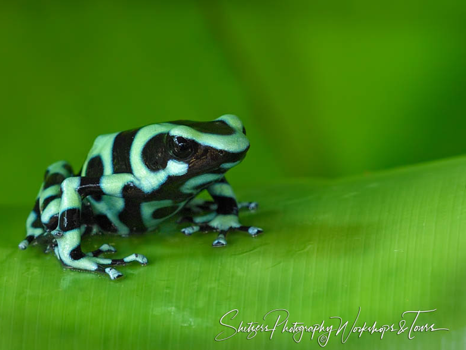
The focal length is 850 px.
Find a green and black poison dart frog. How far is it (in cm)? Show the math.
Location: (141, 188)
Endpoints: (19, 243), (248, 149)
Size in pixels = √((248 - 19)² + (243 - 149)²) = 248 px
Physical size ≈ 3.2 cm
Depth = focal length × physical size / size in pixels = 850 × 3.2 / 248 = 11.0 cm
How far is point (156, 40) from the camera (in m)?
0.13
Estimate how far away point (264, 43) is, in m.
0.13
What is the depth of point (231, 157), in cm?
10.3
